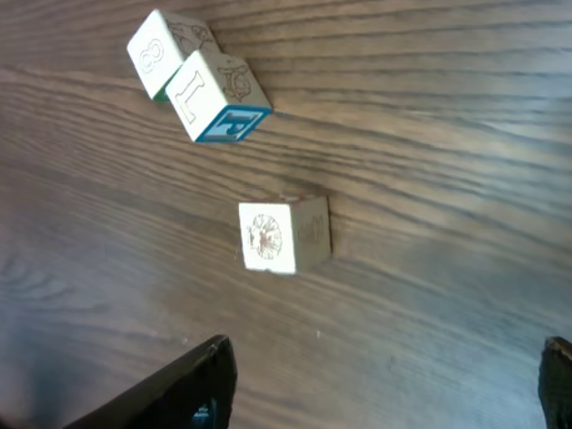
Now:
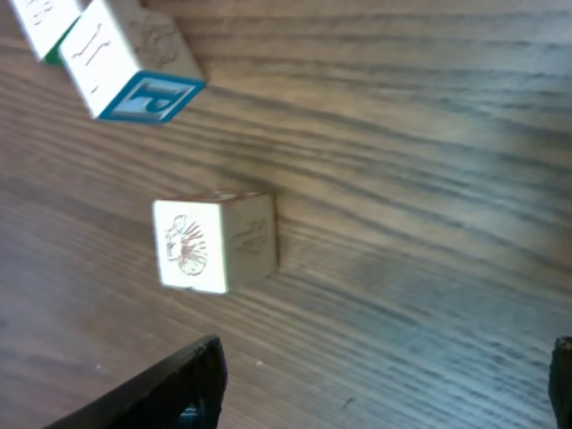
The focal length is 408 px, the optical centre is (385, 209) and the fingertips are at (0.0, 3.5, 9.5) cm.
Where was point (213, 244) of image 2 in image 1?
[286, 236]
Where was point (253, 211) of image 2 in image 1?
[313, 210]
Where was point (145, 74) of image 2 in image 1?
[230, 107]
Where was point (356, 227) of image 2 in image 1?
[392, 219]
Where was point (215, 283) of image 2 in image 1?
[287, 265]
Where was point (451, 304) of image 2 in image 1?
[469, 279]
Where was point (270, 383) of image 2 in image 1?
[328, 349]
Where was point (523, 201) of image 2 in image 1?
[525, 196]
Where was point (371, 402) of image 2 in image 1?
[408, 359]
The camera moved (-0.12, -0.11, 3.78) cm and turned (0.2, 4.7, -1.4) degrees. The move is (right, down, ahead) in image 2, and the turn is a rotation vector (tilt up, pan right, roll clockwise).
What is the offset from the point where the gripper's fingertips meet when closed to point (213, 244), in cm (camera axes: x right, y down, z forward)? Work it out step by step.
In image 1: (286, 236)
Lens distortion: small
Without the rotation = (286, 236) rotated by (-0.2, -4.7, 1.4) degrees = (249, 235)
Disparity in x = 249 - 213 = 36 px
Pixels from centre = 249 - 385 = -136 px
Depth = (focal length * move right - pixels from centre * move ahead) / disparity = (408 * (-0.12) - (-136) * 3.78) / 36 = (-48.96 - (-514.08)) / 36 = 465.12 / 36 = 12.9 cm
Right of the camera = (x - centre x) * depth / focal length = (213 - 385) * 12.9 / 408 = -5.4 cm
Down from the camera = (y - centre y) * depth / focal length = (244 - 209) * 12.9 / 408 = 1.1 cm
From the fingertips = (right, down, depth) - fingertips = (-5.4, 1.1, 12.9) - (0.0, 3.5, 9.5) = (-5.4, -2.4, 3.4) cm
Would closing now pinch that exact spot? no
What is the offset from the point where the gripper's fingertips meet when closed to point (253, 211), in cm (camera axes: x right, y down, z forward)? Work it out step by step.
In image 1: (313, 210)
Lens distortion: small
Without the rotation = (313, 210) rotated by (-0.2, -4.7, 1.4) degrees = (278, 209)
Disparity in x = 278 - 253 = 25 px
Pixels from centre = 278 - 385 = -107 px
Depth = (focal length * move right - pixels from centre * move ahead) / disparity = (408 * (-0.12) - (-107) * 3.78) / 25 = (-48.96 - (-404.46)) / 25 = 355.5 / 25 = 14.2 cm
Right of the camera = (x - centre x) * depth / focal length = (253 - 385) * 14.2 / 408 = -4.6 cm
Down from the camera = (y - centre y) * depth / focal length = (211 - 209) * 14.2 / 408 = 0.1 cm
From the fingertips = (right, down, depth) - fingertips = (-4.6, 0.1, 14.2) - (0.0, 3.5, 9.5) = (-4.6, -3.4, 4.7) cm
Would closing now pinch that exact spot? no
